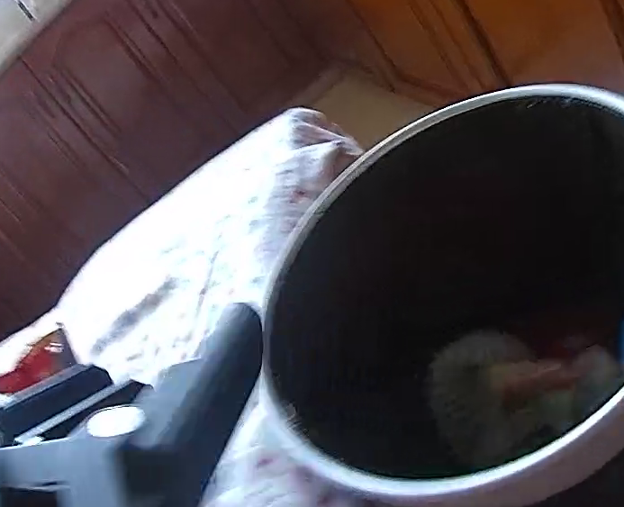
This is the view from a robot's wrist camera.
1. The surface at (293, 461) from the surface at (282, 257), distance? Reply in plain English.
About 10.0 centimeters apart.
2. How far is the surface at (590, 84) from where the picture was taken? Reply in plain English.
It's 56.2 centimeters away.
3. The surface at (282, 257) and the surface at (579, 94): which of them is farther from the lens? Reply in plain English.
The surface at (282, 257), by depth.
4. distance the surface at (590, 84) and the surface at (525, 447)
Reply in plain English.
That's roughly 48.4 centimeters.
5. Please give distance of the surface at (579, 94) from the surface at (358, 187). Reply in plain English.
Approximately 12.2 centimeters.
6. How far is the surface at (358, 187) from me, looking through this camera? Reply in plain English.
Roughly 28.9 centimeters from the viewpoint.
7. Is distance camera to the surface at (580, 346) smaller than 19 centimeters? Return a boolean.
false
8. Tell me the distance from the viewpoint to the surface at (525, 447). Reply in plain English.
I'd estimate 24.4 centimeters.
